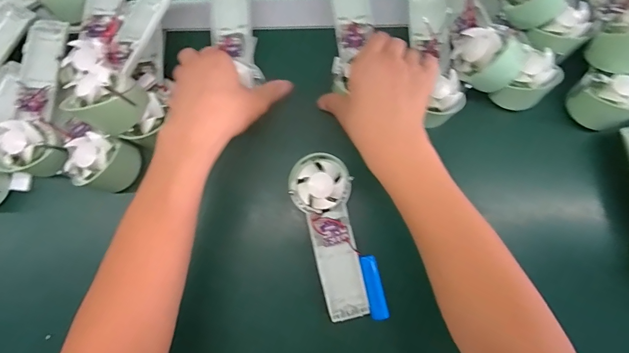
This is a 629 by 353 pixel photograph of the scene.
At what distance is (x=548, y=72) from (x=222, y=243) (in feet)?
1.36

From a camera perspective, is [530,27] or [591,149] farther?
[591,149]

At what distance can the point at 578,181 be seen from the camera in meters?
0.48

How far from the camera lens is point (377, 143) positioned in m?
0.32

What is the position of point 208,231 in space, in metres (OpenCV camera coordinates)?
(-0.134, 0.070, 0.463)

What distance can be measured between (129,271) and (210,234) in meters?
0.17

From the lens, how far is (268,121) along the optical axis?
472 millimetres

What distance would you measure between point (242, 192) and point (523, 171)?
16.09 inches

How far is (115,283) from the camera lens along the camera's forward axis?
0.944ft

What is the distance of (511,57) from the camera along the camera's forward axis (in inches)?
15.08

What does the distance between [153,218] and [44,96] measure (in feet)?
0.76

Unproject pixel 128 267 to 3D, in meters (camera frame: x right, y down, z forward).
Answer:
(-0.147, 0.072, 0.290)

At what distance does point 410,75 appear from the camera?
0.32 metres

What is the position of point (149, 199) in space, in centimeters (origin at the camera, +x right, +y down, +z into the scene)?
(-13.3, 1.9, 29.5)

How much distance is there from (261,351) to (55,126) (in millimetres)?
347

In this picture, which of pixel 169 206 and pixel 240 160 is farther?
pixel 240 160

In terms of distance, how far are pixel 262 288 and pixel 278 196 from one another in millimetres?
116

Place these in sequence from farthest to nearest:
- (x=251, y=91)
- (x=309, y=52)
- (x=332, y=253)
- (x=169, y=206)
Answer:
(x=309, y=52), (x=332, y=253), (x=251, y=91), (x=169, y=206)

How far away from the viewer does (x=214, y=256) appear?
0.46 metres

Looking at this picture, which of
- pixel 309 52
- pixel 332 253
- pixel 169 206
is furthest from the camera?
pixel 309 52

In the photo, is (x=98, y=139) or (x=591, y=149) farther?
(x=591, y=149)

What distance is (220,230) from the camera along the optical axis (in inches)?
18.26

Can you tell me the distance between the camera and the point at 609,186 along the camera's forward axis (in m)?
0.45
